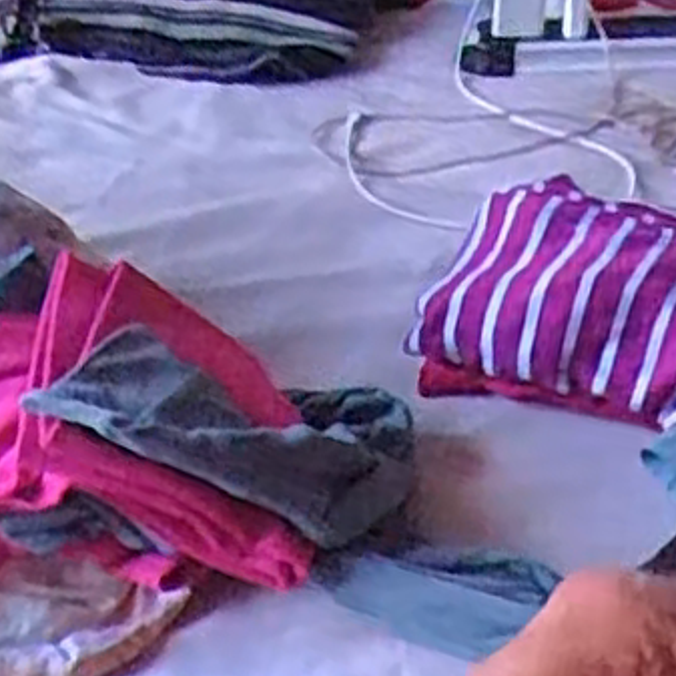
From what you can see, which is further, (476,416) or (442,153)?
(442,153)

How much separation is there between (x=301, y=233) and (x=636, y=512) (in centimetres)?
42.2

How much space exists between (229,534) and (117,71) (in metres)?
0.786

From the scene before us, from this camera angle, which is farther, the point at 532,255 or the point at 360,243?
the point at 360,243

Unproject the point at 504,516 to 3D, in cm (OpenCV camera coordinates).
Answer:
(9.2, 9.9, 69.5)

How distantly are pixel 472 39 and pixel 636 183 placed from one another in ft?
0.940

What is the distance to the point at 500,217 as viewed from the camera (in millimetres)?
884

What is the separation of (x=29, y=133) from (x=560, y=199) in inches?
21.28

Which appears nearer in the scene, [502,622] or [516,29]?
[502,622]

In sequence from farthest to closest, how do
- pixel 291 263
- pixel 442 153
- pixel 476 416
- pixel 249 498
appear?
pixel 442 153
pixel 291 263
pixel 476 416
pixel 249 498

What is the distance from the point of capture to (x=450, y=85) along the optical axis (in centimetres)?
125.1

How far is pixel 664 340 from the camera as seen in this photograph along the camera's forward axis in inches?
30.74

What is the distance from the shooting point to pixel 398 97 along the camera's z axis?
122.7cm

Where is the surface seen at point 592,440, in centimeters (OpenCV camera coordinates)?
(15.5, 6.3, 76.8)

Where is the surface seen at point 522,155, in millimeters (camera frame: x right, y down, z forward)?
(158, -156, 1095)

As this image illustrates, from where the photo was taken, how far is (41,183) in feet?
3.659

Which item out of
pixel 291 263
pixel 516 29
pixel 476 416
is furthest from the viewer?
pixel 516 29

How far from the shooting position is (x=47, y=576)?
66.4 centimetres

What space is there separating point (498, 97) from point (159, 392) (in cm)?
66.5

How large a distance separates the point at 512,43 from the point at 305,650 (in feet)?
2.533

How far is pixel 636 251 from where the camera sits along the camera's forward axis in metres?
0.830

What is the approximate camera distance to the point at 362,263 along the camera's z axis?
0.975 metres

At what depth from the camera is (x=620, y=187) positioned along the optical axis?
1.065 m
